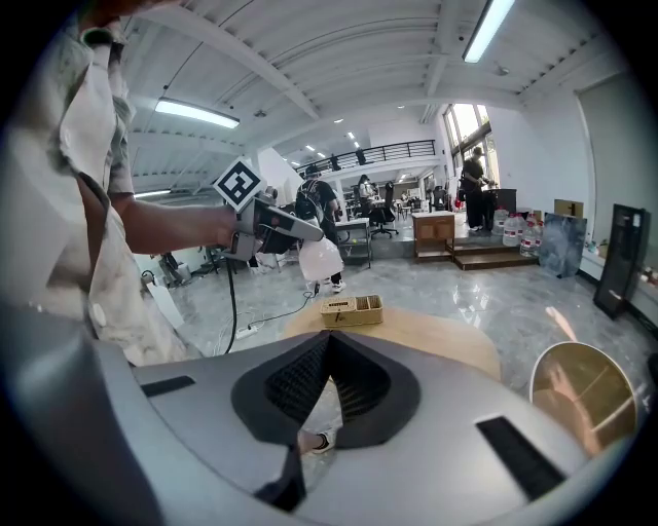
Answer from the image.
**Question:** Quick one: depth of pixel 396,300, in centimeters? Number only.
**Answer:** 162.2

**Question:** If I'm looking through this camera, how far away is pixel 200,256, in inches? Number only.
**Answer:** 180.9

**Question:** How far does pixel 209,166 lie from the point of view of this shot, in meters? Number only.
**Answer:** 3.259

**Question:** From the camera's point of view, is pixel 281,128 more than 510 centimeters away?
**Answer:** no

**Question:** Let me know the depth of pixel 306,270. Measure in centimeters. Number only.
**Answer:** 28.2

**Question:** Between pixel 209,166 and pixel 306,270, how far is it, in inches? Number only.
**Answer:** 200.5

